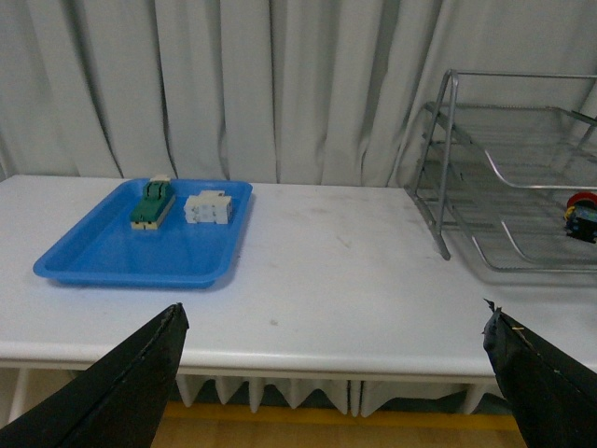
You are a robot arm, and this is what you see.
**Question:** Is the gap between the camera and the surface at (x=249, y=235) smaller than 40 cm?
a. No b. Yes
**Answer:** a. No

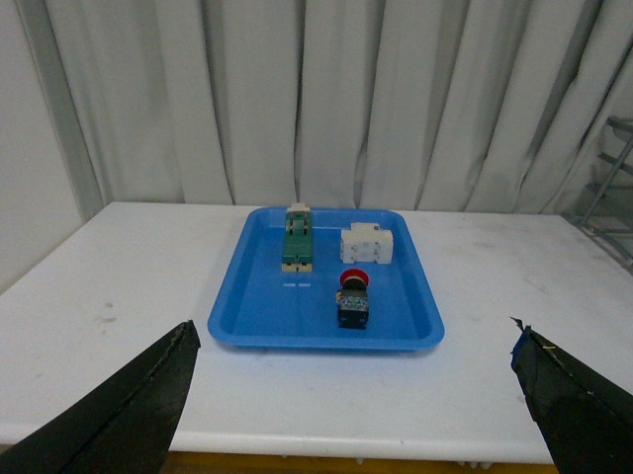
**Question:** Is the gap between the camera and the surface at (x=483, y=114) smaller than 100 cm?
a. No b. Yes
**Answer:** b. Yes

